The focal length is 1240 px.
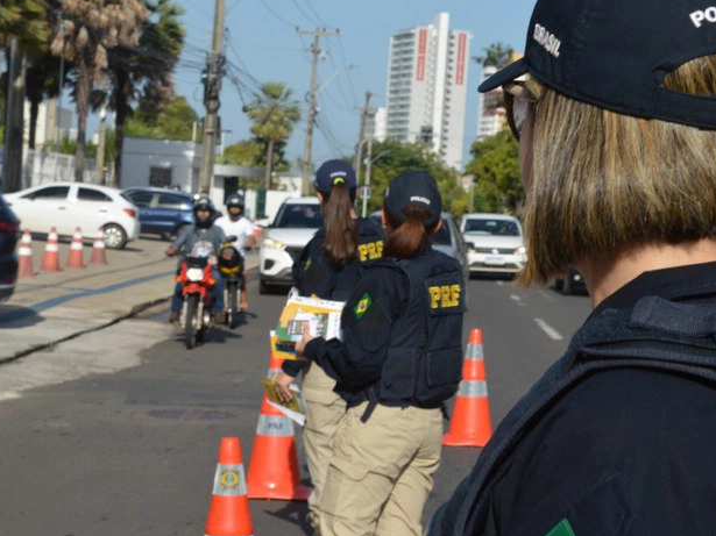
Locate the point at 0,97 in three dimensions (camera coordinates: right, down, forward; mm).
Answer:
(-16748, -8020, 58019)

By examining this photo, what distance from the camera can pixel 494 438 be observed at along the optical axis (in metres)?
1.27

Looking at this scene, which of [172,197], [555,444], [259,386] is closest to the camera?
[555,444]

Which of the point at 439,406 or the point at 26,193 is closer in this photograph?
the point at 439,406

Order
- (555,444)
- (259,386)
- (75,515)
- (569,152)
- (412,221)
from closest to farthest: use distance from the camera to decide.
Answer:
(555,444), (569,152), (412,221), (75,515), (259,386)

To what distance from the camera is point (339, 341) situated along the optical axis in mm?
4763

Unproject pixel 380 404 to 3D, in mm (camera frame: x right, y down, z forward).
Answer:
(83, 509, 4647)

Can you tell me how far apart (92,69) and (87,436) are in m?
38.4

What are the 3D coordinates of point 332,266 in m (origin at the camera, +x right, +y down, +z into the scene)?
(-0.12, -0.01, 5.98)

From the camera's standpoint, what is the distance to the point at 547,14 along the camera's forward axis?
1.39 m

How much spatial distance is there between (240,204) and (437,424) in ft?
43.4

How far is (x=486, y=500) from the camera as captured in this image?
124 cm

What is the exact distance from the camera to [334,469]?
4.60 m

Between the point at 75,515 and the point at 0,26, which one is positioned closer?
the point at 75,515

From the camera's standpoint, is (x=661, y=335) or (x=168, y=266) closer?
(x=661, y=335)

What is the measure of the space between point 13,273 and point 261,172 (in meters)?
64.1

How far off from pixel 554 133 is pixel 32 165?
46.3 metres

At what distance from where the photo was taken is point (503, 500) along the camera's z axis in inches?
47.5

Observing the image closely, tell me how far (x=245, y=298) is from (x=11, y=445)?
372 inches

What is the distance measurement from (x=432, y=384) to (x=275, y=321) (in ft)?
44.3

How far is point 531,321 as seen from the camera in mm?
19766

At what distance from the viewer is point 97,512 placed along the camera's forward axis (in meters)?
6.54

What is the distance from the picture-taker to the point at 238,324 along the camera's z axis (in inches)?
670
